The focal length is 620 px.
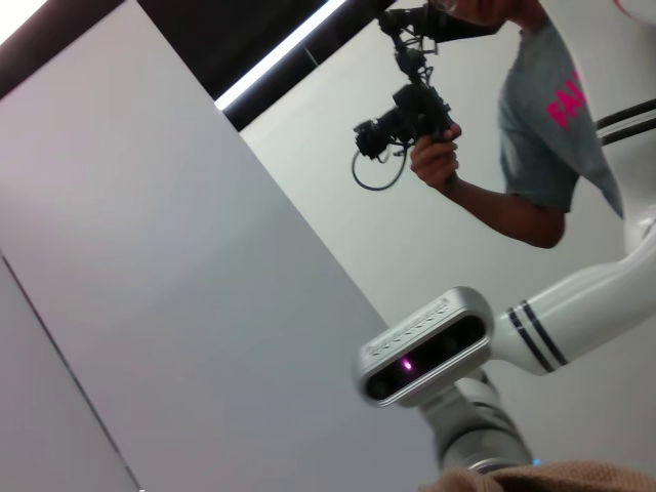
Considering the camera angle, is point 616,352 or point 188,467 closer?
point 188,467

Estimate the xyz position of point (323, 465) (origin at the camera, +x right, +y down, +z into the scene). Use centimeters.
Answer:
(0.3, 28.8, 83.1)

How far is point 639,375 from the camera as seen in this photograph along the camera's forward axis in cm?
217.2

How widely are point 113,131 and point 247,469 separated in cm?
54.2

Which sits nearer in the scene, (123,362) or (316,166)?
(123,362)

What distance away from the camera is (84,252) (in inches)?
36.94

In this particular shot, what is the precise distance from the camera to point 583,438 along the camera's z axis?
85.38 inches

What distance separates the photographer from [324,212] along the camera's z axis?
8.515 feet

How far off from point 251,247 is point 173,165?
0.585ft

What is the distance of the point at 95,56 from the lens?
1.000 metres

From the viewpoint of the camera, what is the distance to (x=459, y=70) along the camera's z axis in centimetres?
269.8

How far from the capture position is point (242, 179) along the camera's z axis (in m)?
0.929

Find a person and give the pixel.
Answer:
(533,133)

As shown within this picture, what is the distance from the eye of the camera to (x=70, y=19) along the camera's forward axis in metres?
3.116

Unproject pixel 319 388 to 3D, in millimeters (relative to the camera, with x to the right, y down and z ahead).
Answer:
(-3, 192, 855)

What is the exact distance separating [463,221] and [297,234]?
1.681 metres

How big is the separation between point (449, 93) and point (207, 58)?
172.7 cm

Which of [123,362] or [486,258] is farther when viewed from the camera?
[486,258]
